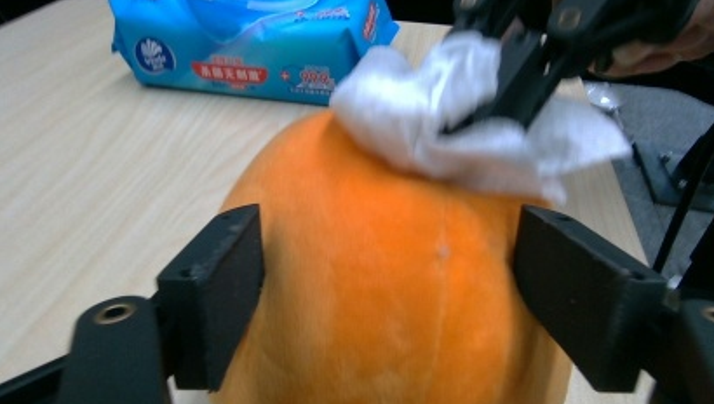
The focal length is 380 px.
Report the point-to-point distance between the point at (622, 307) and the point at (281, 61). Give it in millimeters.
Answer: about 262 mm
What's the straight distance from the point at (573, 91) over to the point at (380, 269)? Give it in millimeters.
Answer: about 309 mm
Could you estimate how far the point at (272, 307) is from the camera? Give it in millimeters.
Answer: about 86 mm
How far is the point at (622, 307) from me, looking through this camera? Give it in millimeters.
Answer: about 64 mm
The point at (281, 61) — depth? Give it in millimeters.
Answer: about 275 mm
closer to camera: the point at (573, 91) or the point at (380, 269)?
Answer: the point at (380, 269)
